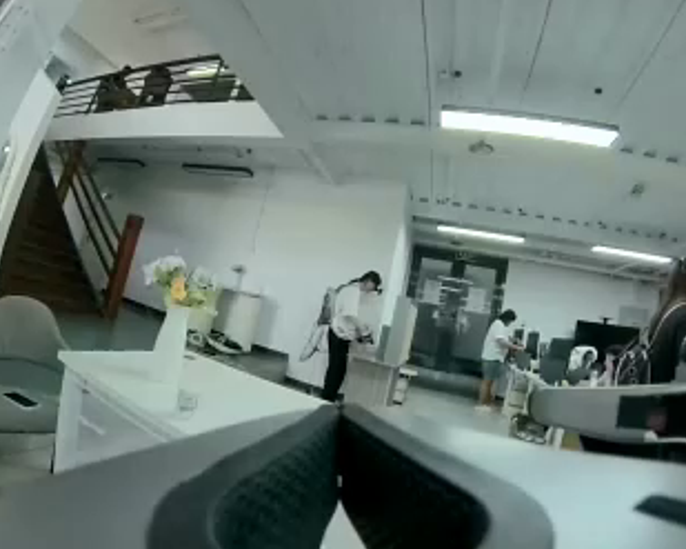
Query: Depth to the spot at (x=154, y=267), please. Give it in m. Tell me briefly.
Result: The spot at (x=154, y=267) sits about 0.89 meters away.
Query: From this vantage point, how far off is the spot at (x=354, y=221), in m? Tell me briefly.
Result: Close to 4.28 meters.
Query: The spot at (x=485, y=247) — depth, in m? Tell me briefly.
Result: It's about 5.21 meters away.
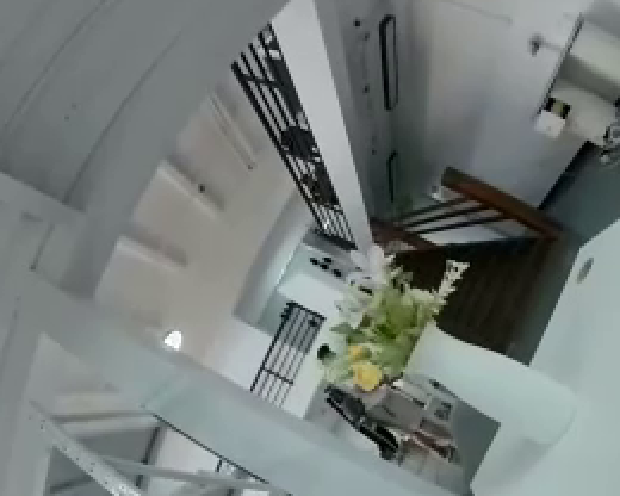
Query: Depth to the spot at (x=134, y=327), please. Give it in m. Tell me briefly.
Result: The spot at (x=134, y=327) sits about 1.58 meters away.
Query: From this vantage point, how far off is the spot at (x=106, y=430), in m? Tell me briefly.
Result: Close to 1.14 meters.
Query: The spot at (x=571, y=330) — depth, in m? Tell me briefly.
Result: It's about 0.51 meters away.
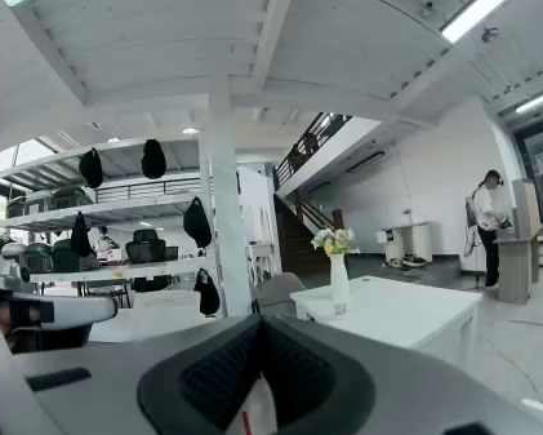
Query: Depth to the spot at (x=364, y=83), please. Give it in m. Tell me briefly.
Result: The spot at (x=364, y=83) sits about 2.12 meters away.
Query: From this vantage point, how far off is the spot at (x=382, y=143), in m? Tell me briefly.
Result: Close to 3.85 meters.
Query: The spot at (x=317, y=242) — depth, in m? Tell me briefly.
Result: It's about 1.02 meters away.
